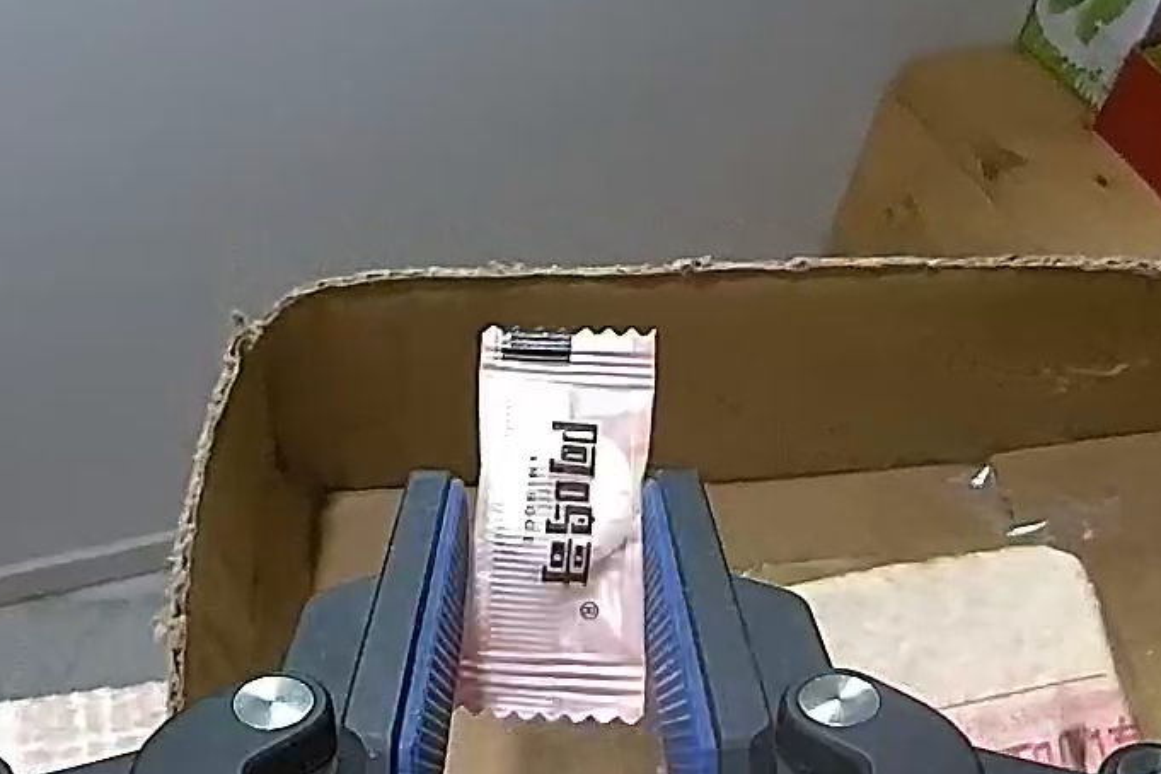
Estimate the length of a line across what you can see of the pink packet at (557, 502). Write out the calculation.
True size: about 4.8 cm
Opposite edges: (550, 717), (563, 330)
Size in the image = sqrt((563 - 550)^2 + (717 - 330)^2) = 387 px
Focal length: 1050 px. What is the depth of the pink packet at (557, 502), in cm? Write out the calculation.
Depth = focal length * true size / size in the image = 1050 * 4.8 / 387 = 13.0 cm
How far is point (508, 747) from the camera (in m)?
0.182
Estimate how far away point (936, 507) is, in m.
0.231
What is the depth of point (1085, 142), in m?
0.777
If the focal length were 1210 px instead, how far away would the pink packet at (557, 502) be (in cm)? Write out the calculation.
Depth = focal length * true size / size in the image = 1210 * 4.8 / 387 = 15.0 cm
